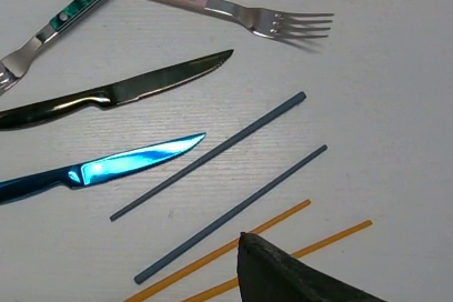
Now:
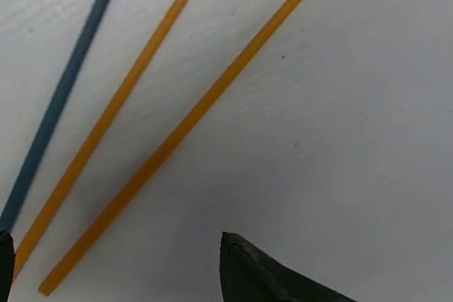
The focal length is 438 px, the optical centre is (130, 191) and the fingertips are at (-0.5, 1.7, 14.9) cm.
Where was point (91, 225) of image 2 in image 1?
[204, 292]
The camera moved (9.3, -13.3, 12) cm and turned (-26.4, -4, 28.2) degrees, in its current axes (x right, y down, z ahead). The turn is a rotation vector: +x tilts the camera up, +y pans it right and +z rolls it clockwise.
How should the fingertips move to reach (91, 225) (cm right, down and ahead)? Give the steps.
Same point in image 1: (204, 292)
Lens distortion: small
Without the rotation = (204, 292) rotated by (26.4, 4, -28.2) degrees = (227, 37)
Disparity in y = 37 − 225 = -188 px
Pixels from centre = 37 − 191 = -154 px
Depth = (focal length × move down − pixels from centre × move ahead) / disparity = (438 × (-13.3) − (-154) × 12) / (-188) = (-5825.4 − (-1848)) / (-188) = -3977.4 / (-188) = 21.2 cm
Right of the camera = (x − centre x) × depth / focal length = (91 − 130) × 21.2 / 438 = -1.9 cm
Down from the camera = (y − centre y) × depth / focal length = (225 − 191) × 21.2 / 438 = 1.6 cm
Offset = (right, down, depth) − fingertips = (-1.9, 1.6, 21.2) − (-0.5, 1.7, 14.9) = (-1.4, -0.1, 6.3) cm
Between the fingers? no
